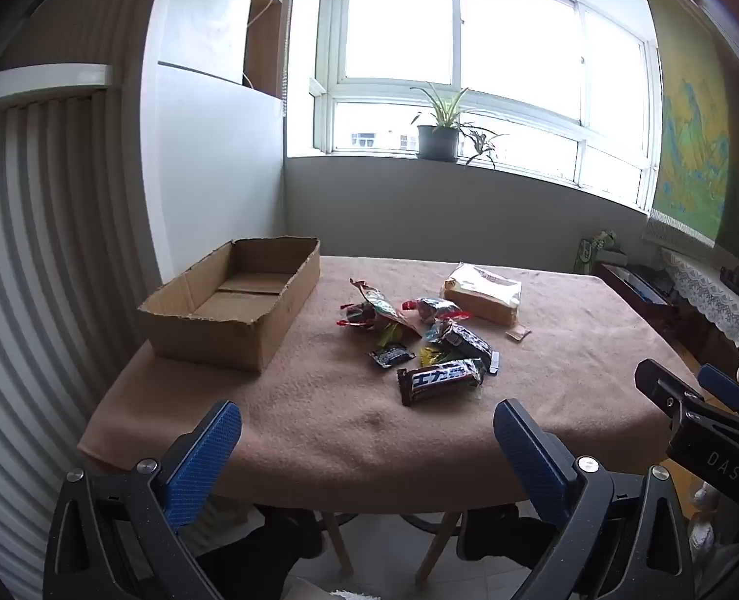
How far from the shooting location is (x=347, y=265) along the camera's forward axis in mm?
537

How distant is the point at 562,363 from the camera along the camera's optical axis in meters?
0.303

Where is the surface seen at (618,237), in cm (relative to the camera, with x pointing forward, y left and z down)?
(92.4, -104.8, -27.6)

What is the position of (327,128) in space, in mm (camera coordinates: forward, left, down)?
(1446, 225, -941)

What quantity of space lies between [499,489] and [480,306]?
245mm

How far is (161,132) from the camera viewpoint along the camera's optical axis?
1.011ft

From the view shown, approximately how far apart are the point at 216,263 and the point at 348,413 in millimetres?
334

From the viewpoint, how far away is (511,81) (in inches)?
50.67

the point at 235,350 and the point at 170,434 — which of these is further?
the point at 235,350

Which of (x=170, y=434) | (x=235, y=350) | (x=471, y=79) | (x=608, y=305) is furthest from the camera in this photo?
(x=471, y=79)

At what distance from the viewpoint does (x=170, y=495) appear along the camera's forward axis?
53 millimetres

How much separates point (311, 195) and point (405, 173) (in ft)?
1.026

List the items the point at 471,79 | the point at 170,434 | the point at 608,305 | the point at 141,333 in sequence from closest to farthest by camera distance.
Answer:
the point at 170,434, the point at 141,333, the point at 608,305, the point at 471,79

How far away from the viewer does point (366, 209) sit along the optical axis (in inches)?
37.61

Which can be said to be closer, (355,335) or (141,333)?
(355,335)

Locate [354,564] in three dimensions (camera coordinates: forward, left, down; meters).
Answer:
(0.593, 0.041, 0.730)

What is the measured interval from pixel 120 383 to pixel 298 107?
103.3 cm

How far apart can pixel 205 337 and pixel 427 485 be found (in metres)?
0.242

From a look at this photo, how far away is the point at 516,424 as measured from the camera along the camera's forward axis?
0.087 m

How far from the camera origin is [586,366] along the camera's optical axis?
0.975ft

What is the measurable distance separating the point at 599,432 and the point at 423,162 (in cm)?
87.8

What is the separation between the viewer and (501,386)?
27.6cm

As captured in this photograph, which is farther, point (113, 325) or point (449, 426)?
point (113, 325)
